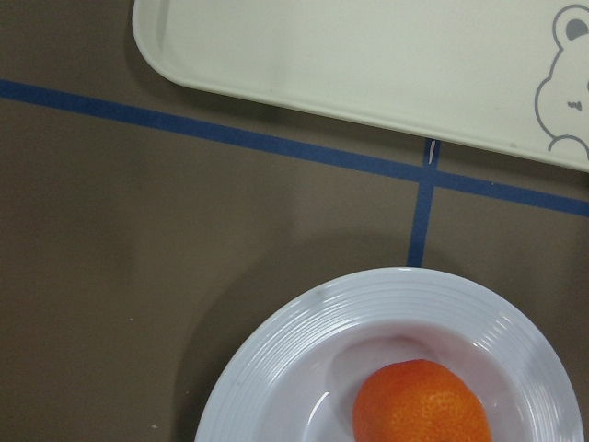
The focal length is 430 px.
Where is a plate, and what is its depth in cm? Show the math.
Location: (277, 350)
Edges: (235, 354), (556, 354)
Size in pixels = 556 - 235 = 321 px
Actual size ≈ 17.7 cm
Distance from the camera = focal length · actual size / size in pixels = 430 · 17.7 / 321 = 23.7 cm
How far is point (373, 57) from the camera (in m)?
0.260
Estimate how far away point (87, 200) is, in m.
0.241
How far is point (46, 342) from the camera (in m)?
0.238
